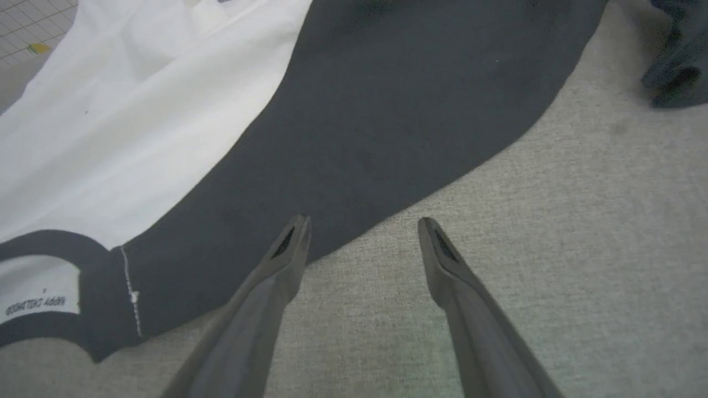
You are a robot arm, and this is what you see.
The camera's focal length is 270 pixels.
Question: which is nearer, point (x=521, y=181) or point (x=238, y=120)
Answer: Point (x=521, y=181).

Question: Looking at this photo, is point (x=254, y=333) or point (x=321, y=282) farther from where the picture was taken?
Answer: Point (x=321, y=282).

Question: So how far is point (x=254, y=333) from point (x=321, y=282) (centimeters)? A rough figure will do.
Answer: Roughly 6 centimetres.

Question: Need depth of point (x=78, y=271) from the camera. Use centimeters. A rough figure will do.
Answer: Roughly 14 centimetres.

